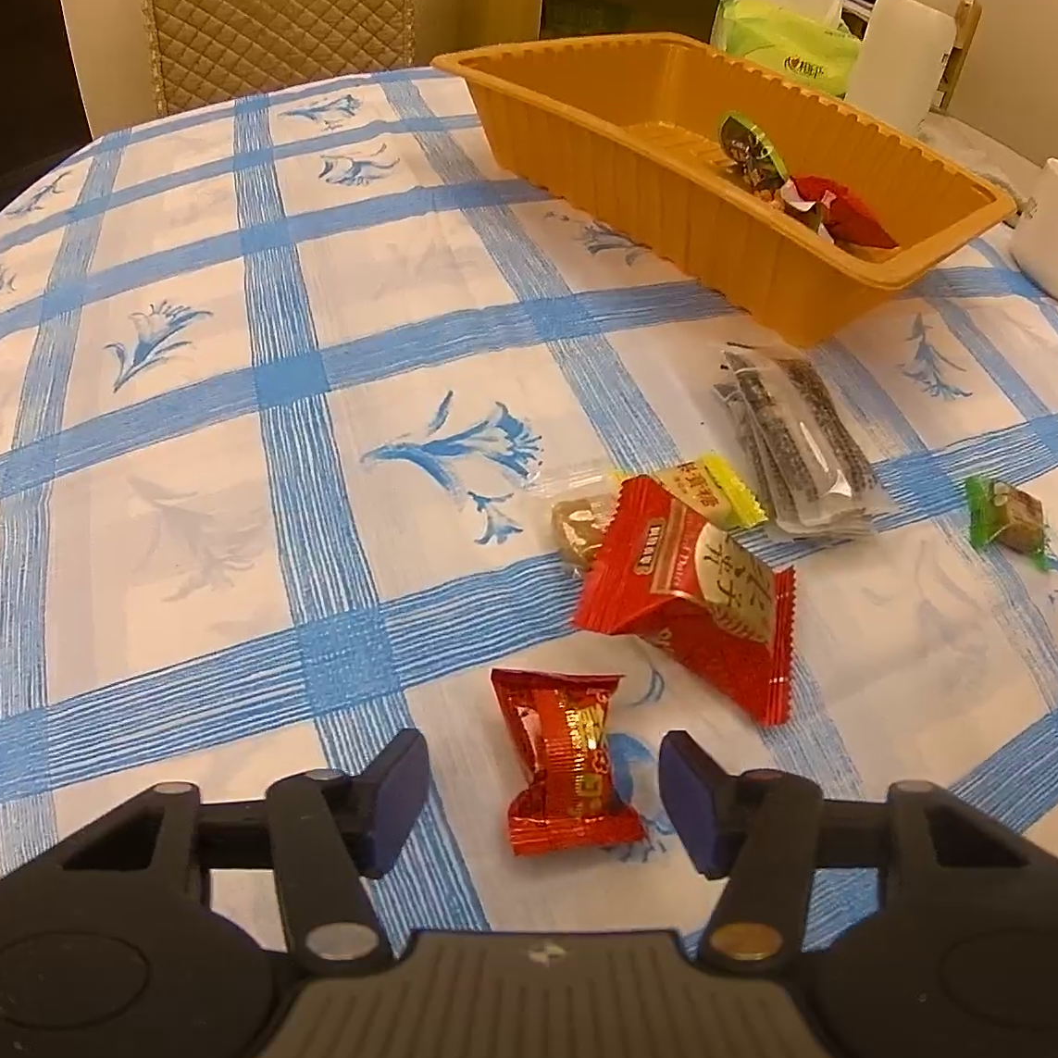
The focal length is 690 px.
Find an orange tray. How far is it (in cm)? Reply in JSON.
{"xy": [749, 268], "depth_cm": 26.6}
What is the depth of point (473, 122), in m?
0.39
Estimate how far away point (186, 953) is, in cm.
5.3
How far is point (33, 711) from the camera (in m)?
0.17
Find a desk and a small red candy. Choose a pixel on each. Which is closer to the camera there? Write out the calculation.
Desk: at (193, 509), depth ≈ 21.4 cm
Small red candy: at (568, 764), depth ≈ 16.3 cm
Compare the depths: 16.3 < 21.4
Closer to the camera: small red candy
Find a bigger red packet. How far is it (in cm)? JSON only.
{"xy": [693, 597], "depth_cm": 16.7}
